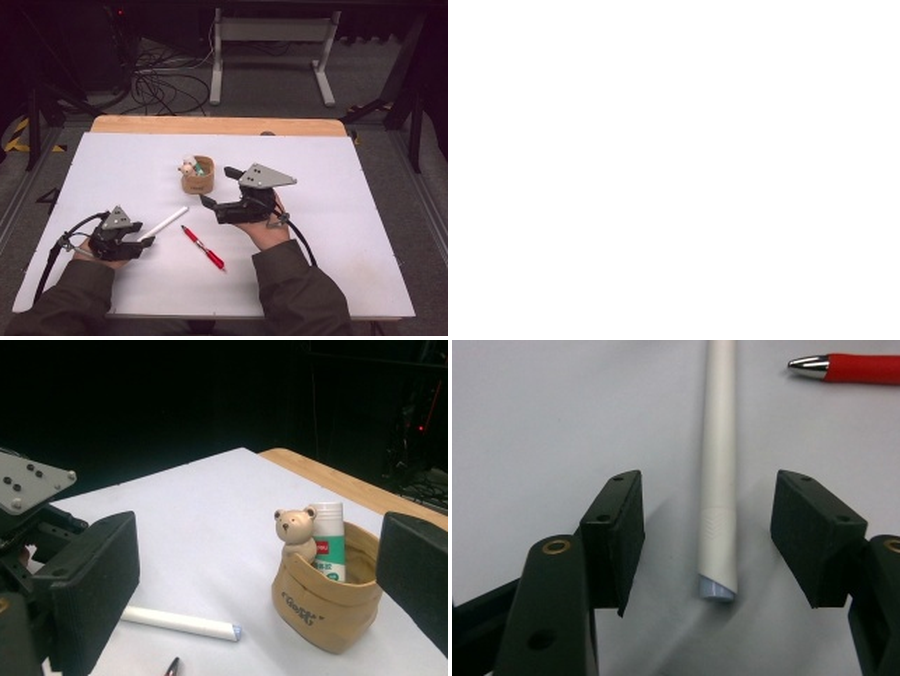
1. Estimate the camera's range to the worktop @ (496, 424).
5.2 inches
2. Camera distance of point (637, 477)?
3.7 inches
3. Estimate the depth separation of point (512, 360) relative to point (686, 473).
1.2 inches
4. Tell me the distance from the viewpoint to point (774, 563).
4.0 inches
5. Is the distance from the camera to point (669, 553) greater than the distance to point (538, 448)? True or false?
false
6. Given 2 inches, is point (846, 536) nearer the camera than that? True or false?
false
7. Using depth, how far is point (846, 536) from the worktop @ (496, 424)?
5.4 inches
